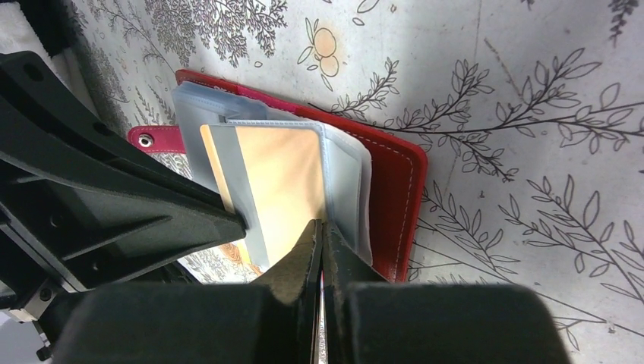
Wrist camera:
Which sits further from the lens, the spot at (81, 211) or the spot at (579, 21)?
The spot at (81, 211)
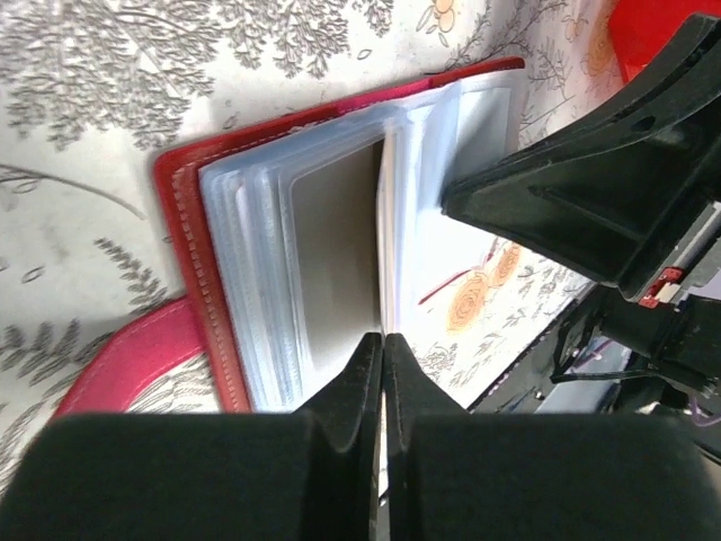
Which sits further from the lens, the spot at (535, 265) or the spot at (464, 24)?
The spot at (535, 265)
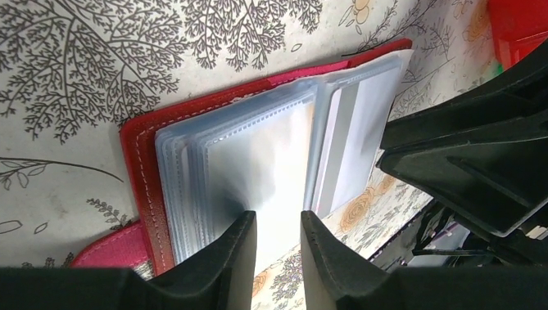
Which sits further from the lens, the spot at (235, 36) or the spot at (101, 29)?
The spot at (235, 36)
